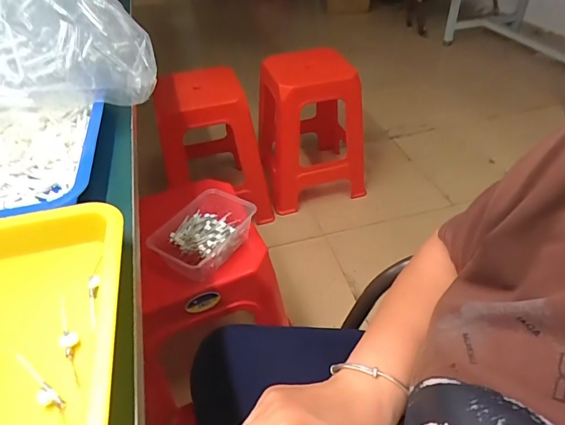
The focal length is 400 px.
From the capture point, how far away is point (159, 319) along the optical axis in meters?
0.675

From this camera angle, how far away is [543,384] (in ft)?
0.694

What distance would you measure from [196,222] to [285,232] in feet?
2.158

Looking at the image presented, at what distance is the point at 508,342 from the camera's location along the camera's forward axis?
23.7 cm

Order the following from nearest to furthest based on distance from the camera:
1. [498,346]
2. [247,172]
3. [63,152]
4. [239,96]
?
[498,346] → [63,152] → [239,96] → [247,172]

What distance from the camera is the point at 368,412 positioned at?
289 mm

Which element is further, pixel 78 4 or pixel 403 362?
pixel 78 4

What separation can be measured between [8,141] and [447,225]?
51.5cm

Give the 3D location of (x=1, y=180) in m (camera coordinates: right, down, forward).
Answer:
(-0.312, -0.035, 0.448)

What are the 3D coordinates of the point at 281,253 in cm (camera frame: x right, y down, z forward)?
(-0.3, 13.4, 130.9)

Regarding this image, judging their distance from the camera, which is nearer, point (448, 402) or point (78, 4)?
point (448, 402)

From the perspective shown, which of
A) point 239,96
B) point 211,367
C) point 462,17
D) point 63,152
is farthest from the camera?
point 462,17

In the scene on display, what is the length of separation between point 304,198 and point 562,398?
1.288 metres

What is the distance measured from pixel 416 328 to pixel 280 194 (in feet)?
3.703

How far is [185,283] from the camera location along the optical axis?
0.666m

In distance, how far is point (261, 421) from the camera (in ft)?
0.876

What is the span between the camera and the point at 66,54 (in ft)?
1.671

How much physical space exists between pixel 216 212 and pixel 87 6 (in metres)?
0.374

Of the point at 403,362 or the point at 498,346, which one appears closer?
the point at 498,346

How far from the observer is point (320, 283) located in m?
1.245

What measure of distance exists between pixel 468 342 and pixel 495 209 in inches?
3.66

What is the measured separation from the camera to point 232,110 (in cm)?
117.3

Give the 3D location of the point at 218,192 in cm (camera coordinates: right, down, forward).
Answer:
(-11.6, -3.6, 73.3)
